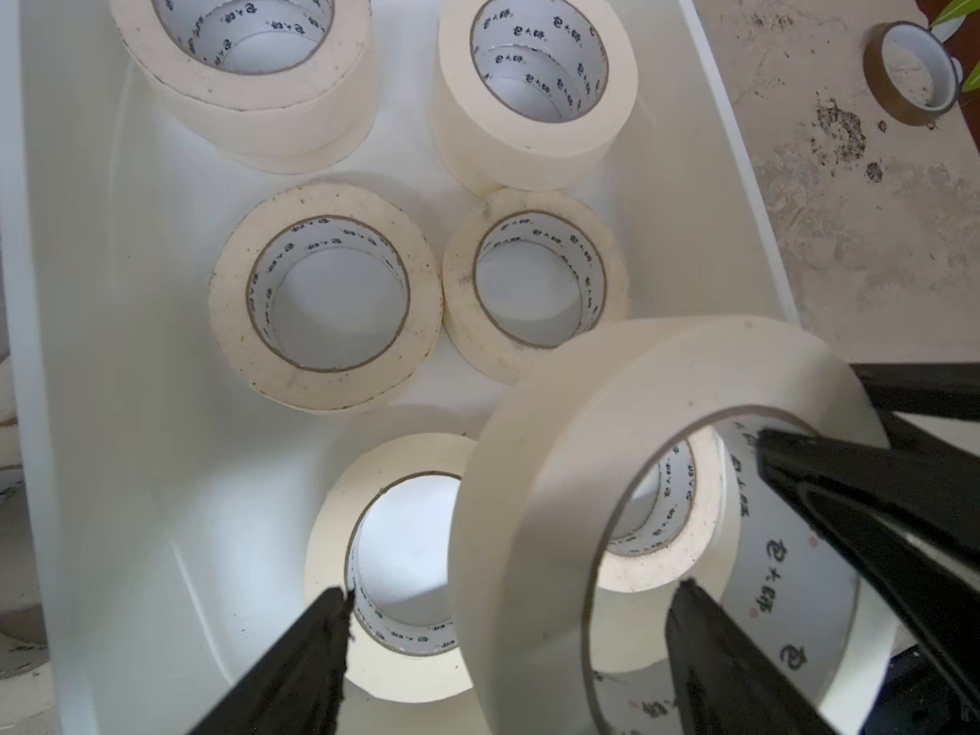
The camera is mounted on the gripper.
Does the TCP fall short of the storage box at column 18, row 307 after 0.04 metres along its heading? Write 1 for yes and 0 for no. 1
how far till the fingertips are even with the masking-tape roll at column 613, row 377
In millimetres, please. 13 millimetres.
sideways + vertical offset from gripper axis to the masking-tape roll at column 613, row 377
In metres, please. It's 0.018 metres to the right and 0.045 metres up in the gripper's frame.
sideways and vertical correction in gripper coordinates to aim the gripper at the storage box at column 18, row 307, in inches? The sideways and vertical offset from the gripper's axis to the storage box at column 18, row 307 is 7.0 inches to the left and 1.1 inches up.
